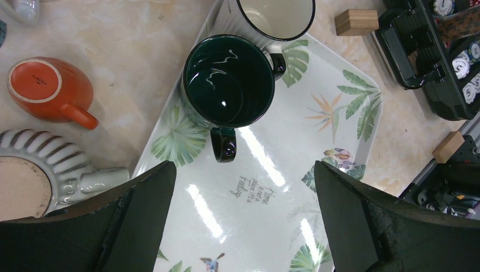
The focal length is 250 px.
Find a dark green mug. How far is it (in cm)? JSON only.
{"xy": [228, 76], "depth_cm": 30.6}
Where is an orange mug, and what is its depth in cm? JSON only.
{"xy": [50, 90], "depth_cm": 21.1}
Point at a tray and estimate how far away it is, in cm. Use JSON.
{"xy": [244, 226], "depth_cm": 32.1}
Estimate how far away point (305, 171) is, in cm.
35.7
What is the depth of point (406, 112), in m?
0.443
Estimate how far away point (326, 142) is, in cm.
37.1
